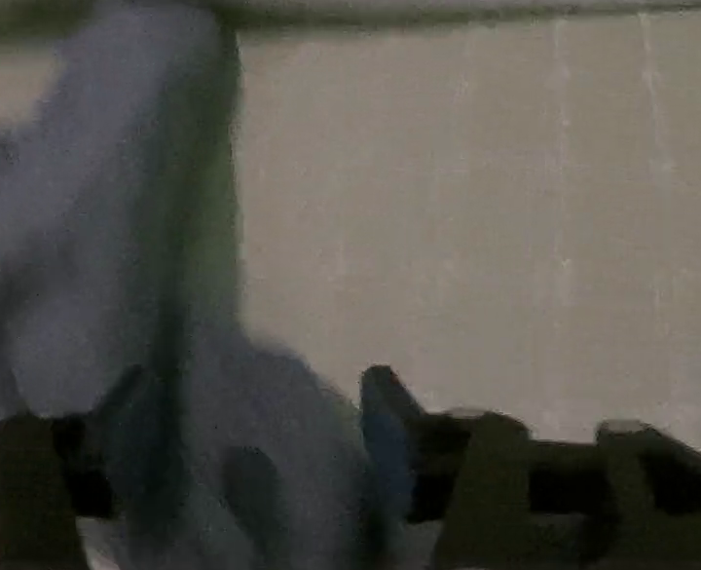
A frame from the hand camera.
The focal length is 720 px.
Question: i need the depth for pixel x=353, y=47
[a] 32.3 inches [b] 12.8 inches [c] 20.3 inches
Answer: b

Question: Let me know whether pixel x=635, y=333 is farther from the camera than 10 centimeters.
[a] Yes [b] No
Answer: a

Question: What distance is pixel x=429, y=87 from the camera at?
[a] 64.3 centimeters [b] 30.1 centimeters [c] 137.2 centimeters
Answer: b

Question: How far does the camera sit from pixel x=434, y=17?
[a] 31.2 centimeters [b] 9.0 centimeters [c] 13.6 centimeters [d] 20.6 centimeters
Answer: a

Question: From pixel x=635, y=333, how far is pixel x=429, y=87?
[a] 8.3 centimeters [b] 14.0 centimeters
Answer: b

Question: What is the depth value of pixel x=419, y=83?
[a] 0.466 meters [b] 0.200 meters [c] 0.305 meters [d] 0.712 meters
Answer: c

